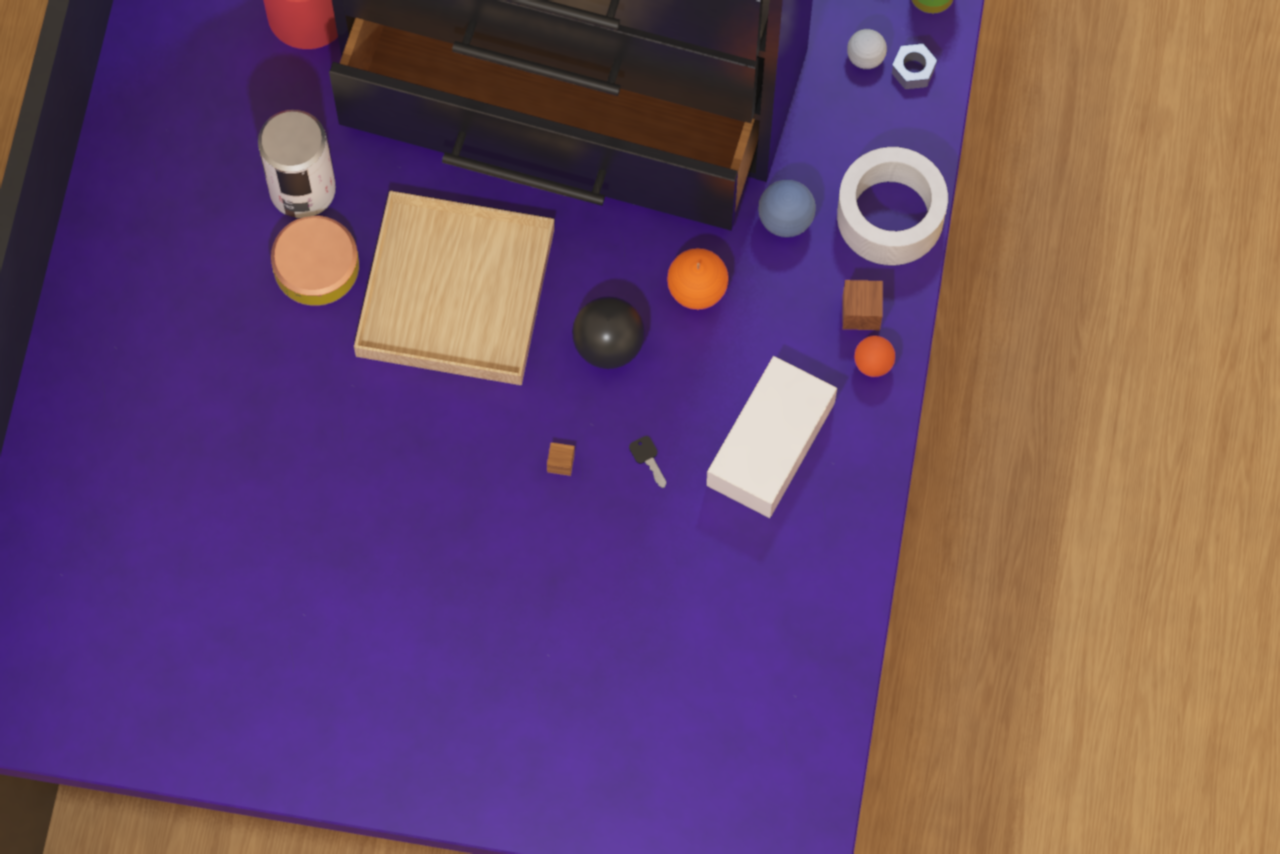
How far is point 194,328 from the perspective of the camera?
3.474 m

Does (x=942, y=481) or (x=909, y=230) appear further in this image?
(x=942, y=481)

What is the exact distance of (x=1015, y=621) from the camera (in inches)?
158.45

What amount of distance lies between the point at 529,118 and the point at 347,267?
237mm

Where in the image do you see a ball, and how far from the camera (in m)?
(866, 49), 3.538 m

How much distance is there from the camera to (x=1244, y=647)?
4014 millimetres

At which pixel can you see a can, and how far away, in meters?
(297,163), 3.402 meters

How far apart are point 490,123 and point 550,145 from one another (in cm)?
6.2

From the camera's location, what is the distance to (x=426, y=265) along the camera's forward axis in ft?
11.464

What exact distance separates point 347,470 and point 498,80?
43.7 centimetres

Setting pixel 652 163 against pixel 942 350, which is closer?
pixel 652 163

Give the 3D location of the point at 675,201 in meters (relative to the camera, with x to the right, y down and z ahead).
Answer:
(0.035, -0.223, 3.468)

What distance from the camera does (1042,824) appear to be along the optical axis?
394.3cm

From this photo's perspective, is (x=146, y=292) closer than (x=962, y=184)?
Yes

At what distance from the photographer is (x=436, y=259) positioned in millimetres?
3496

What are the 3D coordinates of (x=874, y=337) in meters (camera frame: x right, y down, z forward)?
(0.230, -0.088, 3.436)

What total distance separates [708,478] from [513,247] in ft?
1.040

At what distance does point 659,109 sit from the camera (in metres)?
3.540

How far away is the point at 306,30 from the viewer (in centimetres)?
354.0
